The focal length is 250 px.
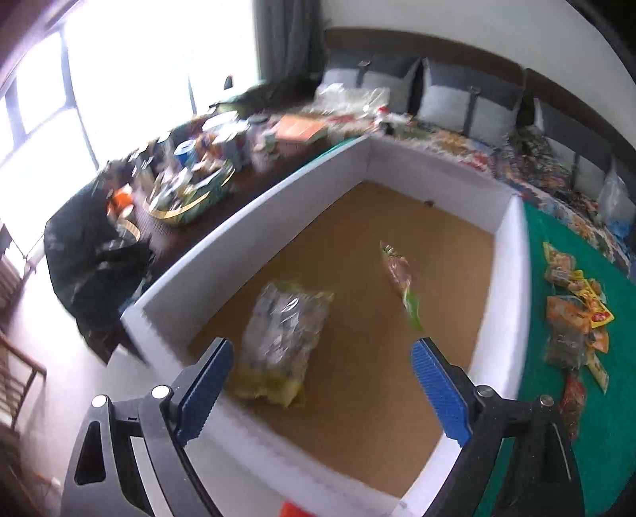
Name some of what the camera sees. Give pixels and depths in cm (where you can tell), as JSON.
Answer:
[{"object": "white box", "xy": [254, 207], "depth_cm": 26.6}, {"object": "slim green-edged packet", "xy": [402, 282], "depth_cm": 29.1}, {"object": "clear-and-yellow packet", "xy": [282, 338]}]

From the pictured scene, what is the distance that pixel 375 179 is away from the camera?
0.452 meters

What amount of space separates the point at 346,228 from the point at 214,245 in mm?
207

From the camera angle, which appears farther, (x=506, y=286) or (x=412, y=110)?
(x=412, y=110)

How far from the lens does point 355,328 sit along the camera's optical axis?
0.887ft

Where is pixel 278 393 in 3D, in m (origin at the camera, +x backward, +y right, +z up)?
(-0.205, -0.039, -0.110)

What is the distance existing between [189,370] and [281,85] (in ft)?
5.340

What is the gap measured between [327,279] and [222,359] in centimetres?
22.8

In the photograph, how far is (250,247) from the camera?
0.291 metres

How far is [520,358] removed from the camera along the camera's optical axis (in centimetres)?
15.6

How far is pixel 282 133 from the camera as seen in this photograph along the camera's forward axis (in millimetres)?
802

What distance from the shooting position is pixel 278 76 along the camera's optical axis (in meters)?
1.182

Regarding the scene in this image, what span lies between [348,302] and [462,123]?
1.211 metres

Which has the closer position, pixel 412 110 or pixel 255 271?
pixel 255 271

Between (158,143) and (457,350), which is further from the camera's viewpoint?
(158,143)

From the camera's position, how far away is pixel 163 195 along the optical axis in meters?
0.493

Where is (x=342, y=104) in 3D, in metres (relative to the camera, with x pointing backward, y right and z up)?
(-1.095, 0.118, 0.919)

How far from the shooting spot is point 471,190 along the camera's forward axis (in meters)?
0.354
